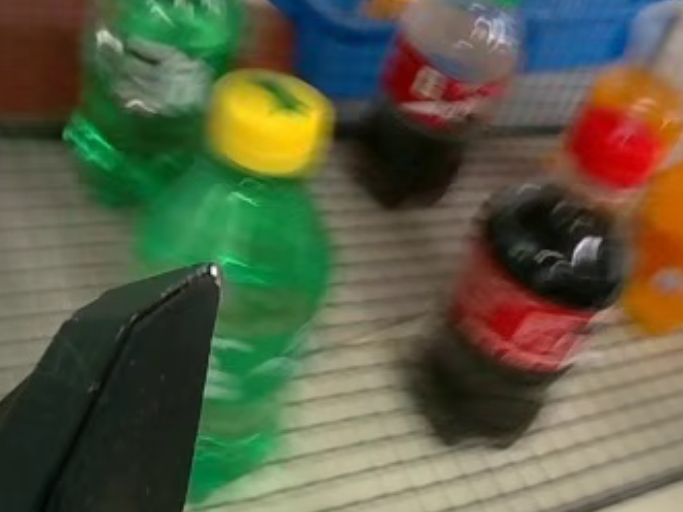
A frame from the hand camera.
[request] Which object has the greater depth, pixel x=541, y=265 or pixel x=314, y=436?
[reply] pixel x=314, y=436
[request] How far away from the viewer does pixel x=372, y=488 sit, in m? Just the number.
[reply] 0.329
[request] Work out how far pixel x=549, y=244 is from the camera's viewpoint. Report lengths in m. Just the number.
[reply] 0.294
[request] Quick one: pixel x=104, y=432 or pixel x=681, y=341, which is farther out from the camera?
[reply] pixel x=681, y=341
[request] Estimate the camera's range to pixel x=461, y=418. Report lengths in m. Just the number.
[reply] 0.363
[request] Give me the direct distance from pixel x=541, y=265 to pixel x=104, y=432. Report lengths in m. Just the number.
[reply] 0.240
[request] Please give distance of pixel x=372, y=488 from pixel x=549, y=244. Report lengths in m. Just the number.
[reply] 0.122
